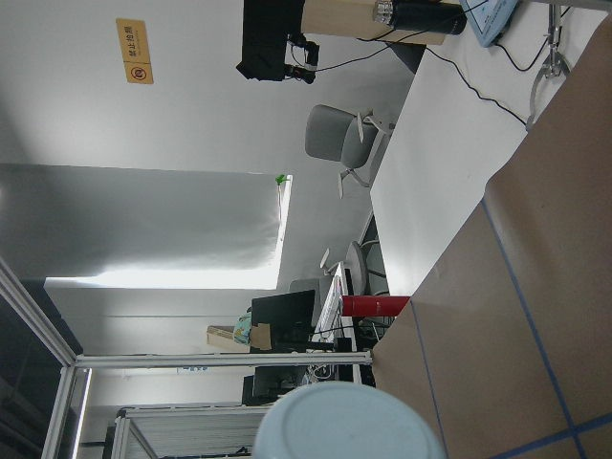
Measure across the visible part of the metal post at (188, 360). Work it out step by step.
Real span ~ 89.5 cm
Opposite edges: (75, 362), (371, 357)
Span in pixels = sqrt((371 - 75)**2 + (362 - 357)**2) = 296 px
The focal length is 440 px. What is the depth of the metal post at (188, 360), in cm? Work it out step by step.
Depth = focal length * real span / span in pixels = 440 * 89.5 / 296 = 133.0 cm
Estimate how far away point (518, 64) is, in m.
0.884
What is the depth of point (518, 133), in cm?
87.8
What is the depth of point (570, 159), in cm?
59.8
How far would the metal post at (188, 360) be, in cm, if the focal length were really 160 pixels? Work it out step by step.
Depth = focal length * real span / span in pixels = 160 * 89.5 / 296 = 48.4 cm
